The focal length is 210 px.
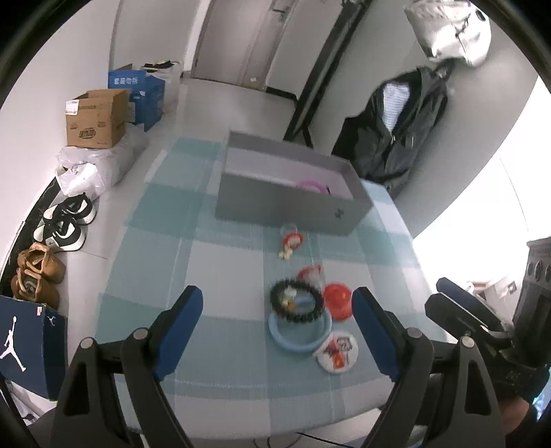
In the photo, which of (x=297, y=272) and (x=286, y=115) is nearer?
(x=297, y=272)

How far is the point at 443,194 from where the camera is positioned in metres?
0.373

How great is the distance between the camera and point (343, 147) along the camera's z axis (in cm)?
57.6

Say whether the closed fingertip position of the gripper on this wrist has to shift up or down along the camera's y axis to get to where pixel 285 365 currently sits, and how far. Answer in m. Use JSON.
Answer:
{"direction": "down", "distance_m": 0.076}

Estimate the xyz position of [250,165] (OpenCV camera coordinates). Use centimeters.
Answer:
(-3.6, -9.7, 28.2)

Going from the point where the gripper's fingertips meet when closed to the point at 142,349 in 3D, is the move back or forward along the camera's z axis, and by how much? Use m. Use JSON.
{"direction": "back", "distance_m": 0.074}

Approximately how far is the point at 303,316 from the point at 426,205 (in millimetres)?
452

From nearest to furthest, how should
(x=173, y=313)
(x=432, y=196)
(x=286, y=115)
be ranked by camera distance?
(x=173, y=313) → (x=432, y=196) → (x=286, y=115)

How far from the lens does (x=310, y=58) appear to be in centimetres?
163.7

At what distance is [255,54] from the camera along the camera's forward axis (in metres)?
1.616

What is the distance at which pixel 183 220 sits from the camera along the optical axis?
21.1 centimetres

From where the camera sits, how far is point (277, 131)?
138.4cm

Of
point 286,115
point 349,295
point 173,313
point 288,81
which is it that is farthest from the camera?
point 288,81

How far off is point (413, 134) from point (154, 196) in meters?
0.528

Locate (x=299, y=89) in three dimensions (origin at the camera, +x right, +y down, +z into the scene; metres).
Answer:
(0.257, -1.620, 1.959)

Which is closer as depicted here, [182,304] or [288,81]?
[182,304]

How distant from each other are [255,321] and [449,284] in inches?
8.10

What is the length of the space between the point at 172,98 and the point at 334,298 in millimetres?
1533

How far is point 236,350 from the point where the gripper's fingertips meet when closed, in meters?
0.071

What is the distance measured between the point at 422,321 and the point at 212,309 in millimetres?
274

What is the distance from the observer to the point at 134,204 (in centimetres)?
19.8

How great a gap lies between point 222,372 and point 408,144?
1.782 feet

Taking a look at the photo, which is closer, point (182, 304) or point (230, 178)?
point (182, 304)

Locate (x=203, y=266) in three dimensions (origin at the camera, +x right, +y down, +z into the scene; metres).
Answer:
(-0.069, 0.030, 0.189)

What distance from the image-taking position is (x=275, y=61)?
1681mm

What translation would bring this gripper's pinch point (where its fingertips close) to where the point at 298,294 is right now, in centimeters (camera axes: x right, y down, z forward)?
(2.1, 2.2, 6.6)

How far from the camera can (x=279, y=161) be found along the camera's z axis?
0.284m
